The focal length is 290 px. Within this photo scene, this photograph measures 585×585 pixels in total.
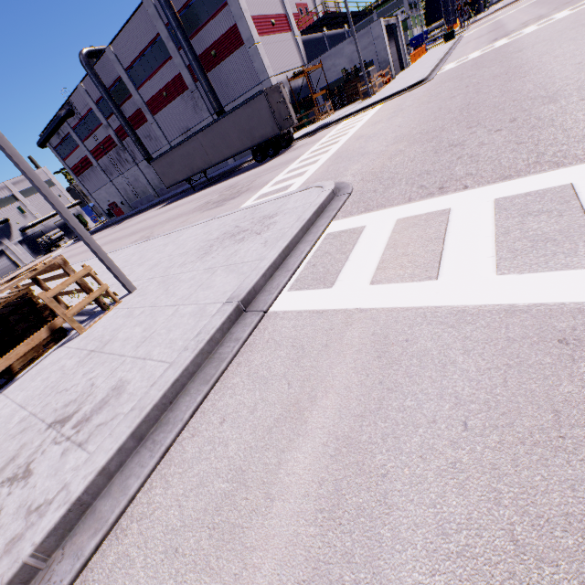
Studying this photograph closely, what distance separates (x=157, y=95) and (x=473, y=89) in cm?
3311

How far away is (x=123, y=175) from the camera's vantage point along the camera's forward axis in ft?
139

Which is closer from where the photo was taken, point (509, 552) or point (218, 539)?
point (509, 552)

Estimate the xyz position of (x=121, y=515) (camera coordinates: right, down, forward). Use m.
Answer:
(-1.58, 2.05, 2.70)

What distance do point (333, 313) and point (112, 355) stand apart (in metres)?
3.91

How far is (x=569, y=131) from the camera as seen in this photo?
4961mm

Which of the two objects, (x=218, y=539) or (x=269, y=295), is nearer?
(x=218, y=539)

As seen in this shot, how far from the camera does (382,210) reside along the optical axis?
566cm

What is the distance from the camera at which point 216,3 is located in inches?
949

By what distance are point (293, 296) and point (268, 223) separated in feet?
11.3

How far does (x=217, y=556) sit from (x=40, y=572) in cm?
176

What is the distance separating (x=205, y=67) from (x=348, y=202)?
2996 cm

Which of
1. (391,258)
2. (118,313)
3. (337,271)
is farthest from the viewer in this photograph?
(118,313)

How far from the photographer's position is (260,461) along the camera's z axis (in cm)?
255

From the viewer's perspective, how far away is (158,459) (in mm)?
3008

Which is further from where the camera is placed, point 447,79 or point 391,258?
point 447,79

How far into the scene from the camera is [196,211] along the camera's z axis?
54.0ft

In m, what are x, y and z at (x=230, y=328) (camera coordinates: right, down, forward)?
(-0.93, 0.54, 4.40)

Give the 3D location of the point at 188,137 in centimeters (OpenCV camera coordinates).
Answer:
(-865, -1292, 2439)

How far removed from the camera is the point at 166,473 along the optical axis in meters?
2.87

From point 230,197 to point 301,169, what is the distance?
424 centimetres

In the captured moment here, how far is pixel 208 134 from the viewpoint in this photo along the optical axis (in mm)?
23250

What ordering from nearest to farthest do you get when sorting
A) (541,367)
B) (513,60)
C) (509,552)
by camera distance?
(509,552) < (541,367) < (513,60)
